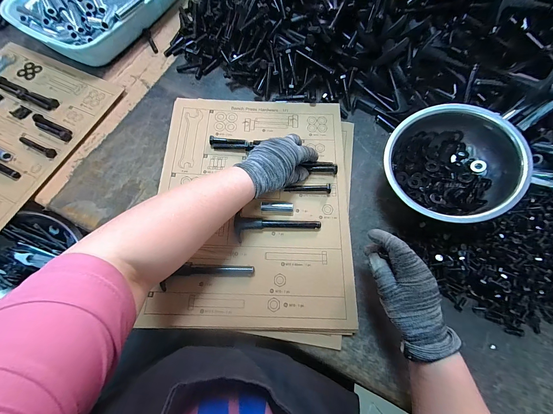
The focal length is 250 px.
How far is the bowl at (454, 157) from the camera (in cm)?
36.0
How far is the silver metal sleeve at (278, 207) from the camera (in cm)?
38.3
